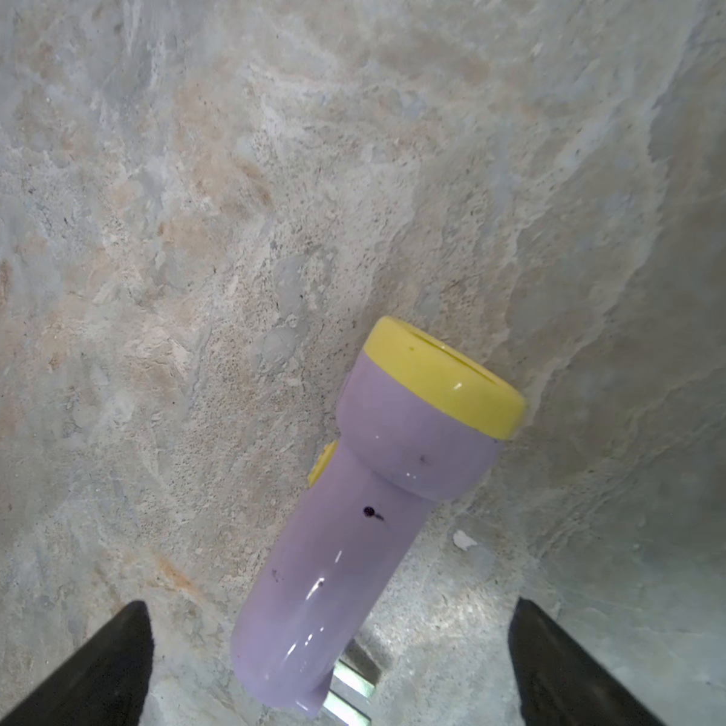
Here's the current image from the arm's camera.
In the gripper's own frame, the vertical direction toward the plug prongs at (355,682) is down.
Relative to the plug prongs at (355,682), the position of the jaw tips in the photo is higher.
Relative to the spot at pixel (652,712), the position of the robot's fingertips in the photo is higher.
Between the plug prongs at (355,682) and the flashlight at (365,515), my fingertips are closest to the flashlight.
